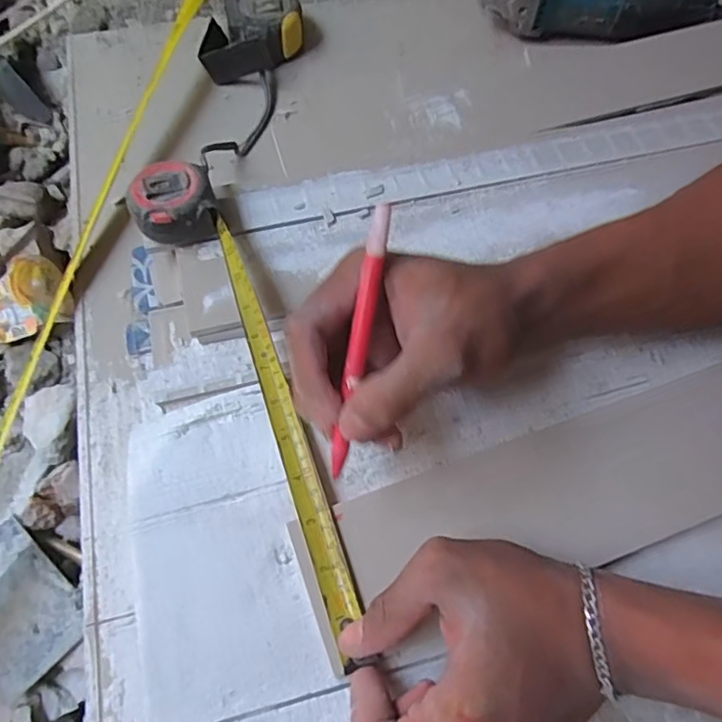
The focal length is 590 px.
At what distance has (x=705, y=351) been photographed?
1.243 ft

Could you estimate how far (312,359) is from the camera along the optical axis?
27.8cm

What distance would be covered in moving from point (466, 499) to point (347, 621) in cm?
9.1

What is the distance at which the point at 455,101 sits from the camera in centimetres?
55.8

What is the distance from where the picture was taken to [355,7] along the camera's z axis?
26.13 inches

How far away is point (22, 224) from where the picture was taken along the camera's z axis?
0.60 m

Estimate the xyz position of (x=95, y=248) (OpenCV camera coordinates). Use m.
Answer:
(-0.226, -0.095, 0.505)

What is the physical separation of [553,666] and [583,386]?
0.17m

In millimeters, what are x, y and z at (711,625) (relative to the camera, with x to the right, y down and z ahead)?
(134, 101, 227)

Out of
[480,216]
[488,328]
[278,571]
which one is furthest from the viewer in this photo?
[480,216]

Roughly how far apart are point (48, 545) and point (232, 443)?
0.25 meters

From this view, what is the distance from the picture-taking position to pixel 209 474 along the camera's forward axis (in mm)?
337

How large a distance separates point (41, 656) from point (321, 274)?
342 mm

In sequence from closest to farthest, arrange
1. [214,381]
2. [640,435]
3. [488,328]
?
[488,328], [640,435], [214,381]

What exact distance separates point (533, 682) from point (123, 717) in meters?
0.24

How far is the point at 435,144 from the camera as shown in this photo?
541 millimetres

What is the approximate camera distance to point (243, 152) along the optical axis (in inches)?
21.73

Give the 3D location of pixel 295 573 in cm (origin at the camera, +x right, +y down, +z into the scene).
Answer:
(-3.4, 11.2, 31.3)

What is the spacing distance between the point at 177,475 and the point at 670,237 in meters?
0.30

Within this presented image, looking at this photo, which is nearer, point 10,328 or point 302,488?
point 302,488

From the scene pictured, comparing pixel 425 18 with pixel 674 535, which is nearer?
pixel 674 535

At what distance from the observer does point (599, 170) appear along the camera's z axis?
0.49m

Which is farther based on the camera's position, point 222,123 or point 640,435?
point 222,123
